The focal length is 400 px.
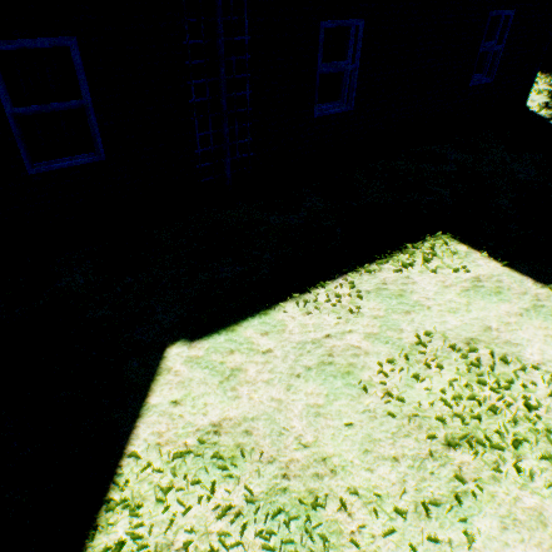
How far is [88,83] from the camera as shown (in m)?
5.26

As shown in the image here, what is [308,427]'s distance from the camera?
3.68 metres

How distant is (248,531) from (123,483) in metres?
1.08

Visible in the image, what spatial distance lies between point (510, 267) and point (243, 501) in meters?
4.81

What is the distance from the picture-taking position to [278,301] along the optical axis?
502 cm

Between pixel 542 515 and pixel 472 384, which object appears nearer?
pixel 542 515

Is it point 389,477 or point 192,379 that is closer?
point 389,477

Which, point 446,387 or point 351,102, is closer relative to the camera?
point 446,387

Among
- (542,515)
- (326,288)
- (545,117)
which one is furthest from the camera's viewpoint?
(545,117)

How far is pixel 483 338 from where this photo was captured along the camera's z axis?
4.63 metres

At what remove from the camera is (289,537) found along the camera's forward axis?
292 centimetres

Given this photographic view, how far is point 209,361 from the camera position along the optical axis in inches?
167

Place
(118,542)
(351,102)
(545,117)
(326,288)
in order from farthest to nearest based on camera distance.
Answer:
(545,117) > (351,102) > (326,288) > (118,542)

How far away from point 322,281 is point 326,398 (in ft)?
6.01

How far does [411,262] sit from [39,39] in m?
5.52

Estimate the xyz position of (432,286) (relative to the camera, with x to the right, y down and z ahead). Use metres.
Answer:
(2.08, 0.14, 5.37)

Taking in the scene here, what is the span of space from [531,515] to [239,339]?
296 cm

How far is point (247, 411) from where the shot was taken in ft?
12.5

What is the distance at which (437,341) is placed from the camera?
4575 mm

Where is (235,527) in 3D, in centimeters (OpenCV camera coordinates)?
(-30, 188, 303)

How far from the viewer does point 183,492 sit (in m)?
3.21

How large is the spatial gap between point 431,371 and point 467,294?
5.00ft

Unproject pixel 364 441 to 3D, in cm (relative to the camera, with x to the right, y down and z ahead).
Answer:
(79, 147, 359)
